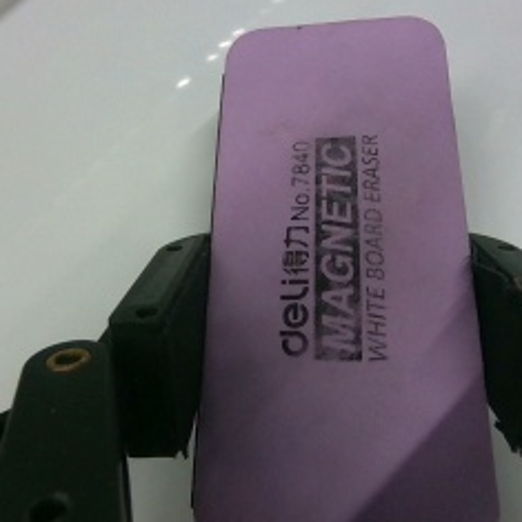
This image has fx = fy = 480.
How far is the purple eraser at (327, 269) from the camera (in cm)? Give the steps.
Actual size ≈ 4.4 cm
Opposite edges: (212, 269), (469, 269)
Apparent size = 469 − 212 = 257 px
Depth = focal length × actual size ÷ apparent size = 480 × 4.4 ÷ 257 = 8.2 cm
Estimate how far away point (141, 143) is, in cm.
14.4
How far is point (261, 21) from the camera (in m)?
0.153
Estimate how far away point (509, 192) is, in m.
0.122
